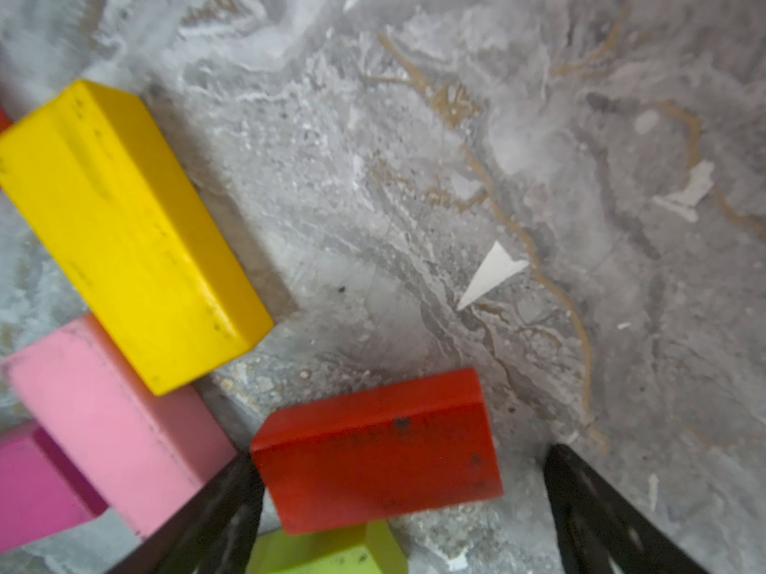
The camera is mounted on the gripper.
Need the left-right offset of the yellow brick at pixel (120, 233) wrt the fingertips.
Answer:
6.2 centimetres to the left.
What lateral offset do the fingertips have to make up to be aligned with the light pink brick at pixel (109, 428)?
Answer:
7.5 centimetres to the left.
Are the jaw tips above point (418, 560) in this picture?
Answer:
Yes.
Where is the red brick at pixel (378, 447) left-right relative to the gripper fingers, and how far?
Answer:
0.8 centimetres to the left.
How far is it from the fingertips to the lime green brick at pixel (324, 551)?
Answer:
3.2 centimetres.
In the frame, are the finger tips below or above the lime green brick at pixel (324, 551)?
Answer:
Above.
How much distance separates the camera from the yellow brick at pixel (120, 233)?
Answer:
6.9 centimetres.
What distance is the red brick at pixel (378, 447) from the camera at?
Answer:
7.9 centimetres.
